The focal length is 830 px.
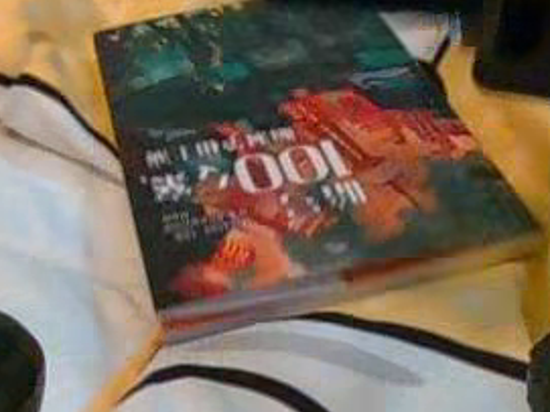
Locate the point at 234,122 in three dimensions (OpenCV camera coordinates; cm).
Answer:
(-1.8, -3.5, 35.5)

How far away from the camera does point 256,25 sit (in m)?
0.410

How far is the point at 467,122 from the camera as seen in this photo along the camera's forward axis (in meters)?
0.348

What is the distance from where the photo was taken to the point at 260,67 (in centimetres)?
38.5

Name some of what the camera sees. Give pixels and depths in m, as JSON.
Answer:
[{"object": "dark book", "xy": [313, 159], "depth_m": 0.336}]

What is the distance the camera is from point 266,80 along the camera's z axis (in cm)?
37.7

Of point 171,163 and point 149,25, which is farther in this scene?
point 149,25

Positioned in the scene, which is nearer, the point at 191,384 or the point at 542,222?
the point at 191,384

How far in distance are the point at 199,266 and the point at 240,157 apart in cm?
6.1

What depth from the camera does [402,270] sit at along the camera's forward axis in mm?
289

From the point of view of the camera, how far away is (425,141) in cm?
34.0

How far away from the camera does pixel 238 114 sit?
0.359m

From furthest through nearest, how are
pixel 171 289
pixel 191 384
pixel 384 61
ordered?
pixel 384 61 → pixel 171 289 → pixel 191 384

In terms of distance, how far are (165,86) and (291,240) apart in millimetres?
114

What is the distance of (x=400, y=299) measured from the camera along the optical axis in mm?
281

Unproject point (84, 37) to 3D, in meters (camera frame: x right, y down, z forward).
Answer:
(-0.094, -0.082, 0.411)

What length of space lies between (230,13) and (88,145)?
0.105 metres
